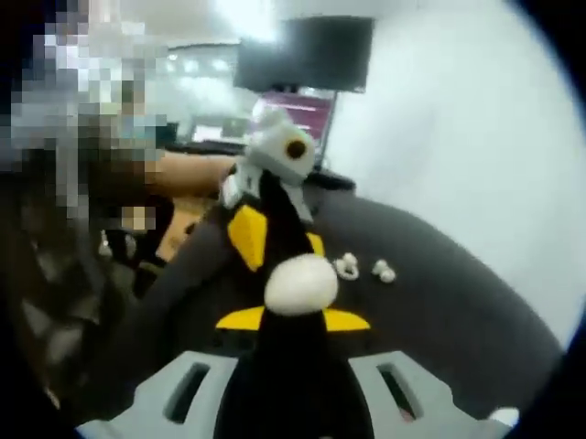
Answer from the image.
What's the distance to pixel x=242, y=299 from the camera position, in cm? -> 13.4
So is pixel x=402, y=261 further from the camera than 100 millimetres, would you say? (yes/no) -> Yes.
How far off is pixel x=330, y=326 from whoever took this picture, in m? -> 0.085
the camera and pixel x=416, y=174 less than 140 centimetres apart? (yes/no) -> Yes.
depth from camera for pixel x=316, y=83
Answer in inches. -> 23.5
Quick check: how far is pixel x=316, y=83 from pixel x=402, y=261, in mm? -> 676
